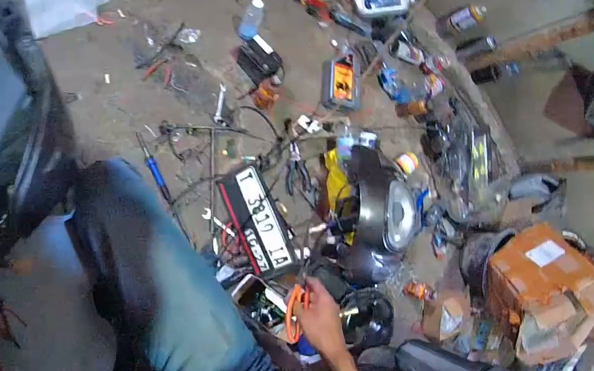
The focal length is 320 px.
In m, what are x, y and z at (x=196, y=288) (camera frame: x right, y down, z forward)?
(-0.124, 0.130, 0.370)

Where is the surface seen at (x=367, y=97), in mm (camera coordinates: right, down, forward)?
(256, -305, 1069)

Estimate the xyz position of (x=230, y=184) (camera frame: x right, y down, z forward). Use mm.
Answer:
(-180, -3, 850)

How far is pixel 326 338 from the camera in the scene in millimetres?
439

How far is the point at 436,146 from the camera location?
3.688ft

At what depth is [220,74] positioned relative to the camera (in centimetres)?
90.2

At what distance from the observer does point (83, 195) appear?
319 mm

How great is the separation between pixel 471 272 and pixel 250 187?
897mm

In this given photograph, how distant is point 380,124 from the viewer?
42.91 inches

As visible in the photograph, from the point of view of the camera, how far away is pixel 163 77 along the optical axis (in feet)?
2.784

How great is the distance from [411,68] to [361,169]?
0.568 meters

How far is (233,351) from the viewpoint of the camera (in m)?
0.396

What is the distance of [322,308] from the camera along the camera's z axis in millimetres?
486

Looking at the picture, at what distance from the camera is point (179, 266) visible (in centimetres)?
36.2

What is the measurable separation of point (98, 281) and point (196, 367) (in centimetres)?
18.4
